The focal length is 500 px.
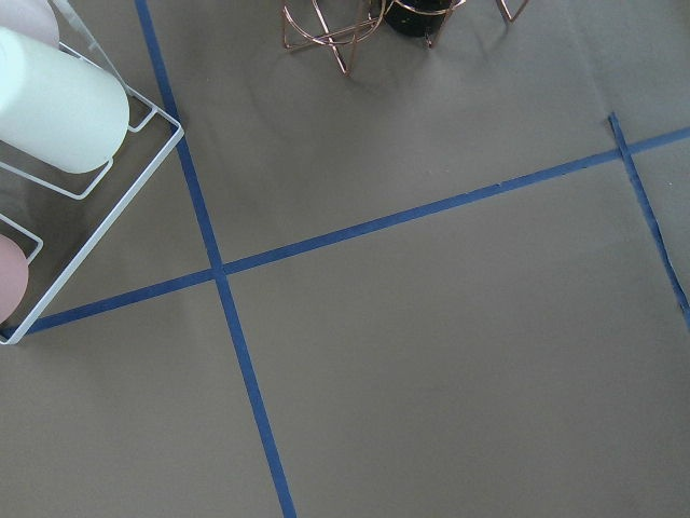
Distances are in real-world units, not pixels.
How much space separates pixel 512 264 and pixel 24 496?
1.480ft

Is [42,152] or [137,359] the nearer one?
[42,152]

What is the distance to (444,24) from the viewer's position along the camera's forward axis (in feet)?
1.572

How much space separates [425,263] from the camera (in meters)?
0.453

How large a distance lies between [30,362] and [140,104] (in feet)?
0.775

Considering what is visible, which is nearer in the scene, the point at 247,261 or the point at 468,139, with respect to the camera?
the point at 247,261

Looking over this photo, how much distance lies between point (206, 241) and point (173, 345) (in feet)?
0.304

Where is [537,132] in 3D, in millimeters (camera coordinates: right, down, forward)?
(184, -125, 481)

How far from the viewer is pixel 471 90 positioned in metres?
0.480

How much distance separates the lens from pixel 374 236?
451 millimetres

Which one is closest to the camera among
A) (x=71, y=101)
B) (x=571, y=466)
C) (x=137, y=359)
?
(x=71, y=101)

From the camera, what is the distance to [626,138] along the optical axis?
0.491 m

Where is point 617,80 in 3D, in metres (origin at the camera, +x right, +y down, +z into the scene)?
(0.271, -0.181, 0.498)

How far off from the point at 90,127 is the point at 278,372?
0.235m

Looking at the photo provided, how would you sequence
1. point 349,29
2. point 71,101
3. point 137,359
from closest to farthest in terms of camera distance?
point 71,101 < point 137,359 < point 349,29

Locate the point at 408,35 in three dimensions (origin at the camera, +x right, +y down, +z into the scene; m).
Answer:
(0.060, -0.217, 0.479)

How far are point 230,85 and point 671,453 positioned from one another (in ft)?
1.711

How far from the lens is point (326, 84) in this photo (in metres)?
0.465

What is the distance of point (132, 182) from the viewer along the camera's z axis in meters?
0.433

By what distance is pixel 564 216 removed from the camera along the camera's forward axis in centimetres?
47.3

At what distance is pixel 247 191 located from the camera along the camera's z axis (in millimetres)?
444

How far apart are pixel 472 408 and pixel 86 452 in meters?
0.322

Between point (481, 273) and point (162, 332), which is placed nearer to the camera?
point (162, 332)
